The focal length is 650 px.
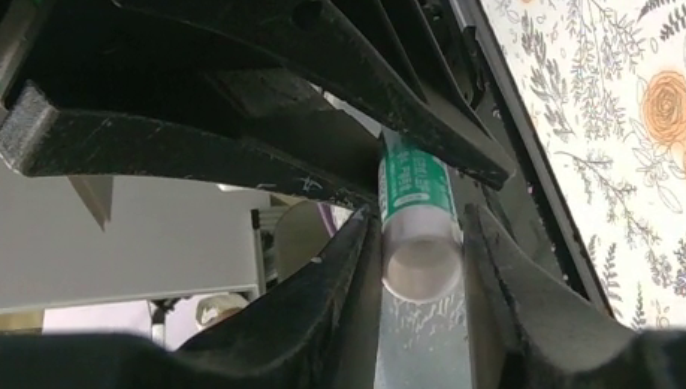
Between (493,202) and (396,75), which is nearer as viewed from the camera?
(396,75)

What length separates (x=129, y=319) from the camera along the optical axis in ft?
9.693

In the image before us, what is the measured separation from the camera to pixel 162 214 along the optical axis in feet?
8.224

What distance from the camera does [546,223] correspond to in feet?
1.476

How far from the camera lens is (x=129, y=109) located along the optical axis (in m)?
0.149

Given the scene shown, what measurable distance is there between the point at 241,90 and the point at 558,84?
0.299 meters

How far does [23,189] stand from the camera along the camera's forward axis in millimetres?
2440

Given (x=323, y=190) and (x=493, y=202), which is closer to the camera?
(x=323, y=190)

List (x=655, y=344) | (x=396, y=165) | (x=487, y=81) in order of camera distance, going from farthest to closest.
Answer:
(x=487, y=81)
(x=396, y=165)
(x=655, y=344)

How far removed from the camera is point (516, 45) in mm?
474

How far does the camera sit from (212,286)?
246.1cm

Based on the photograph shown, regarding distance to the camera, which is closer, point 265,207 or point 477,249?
point 477,249

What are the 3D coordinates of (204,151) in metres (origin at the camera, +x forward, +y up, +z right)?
(0.163, 0.011, -0.033)

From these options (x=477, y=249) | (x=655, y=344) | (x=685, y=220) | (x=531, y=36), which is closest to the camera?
(x=655, y=344)

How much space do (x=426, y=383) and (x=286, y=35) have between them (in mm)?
614

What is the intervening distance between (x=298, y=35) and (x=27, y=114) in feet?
0.189

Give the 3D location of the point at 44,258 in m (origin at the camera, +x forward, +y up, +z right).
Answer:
(2.377, -0.209, -1.008)

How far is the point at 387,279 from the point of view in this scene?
149 millimetres

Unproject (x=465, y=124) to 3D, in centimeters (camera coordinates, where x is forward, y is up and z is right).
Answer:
(18.3, 2.0, 3.6)

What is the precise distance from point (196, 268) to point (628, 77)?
225.3 cm

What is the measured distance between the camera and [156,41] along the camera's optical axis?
157 mm

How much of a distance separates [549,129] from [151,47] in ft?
1.108

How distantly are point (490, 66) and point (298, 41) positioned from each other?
39.9 cm
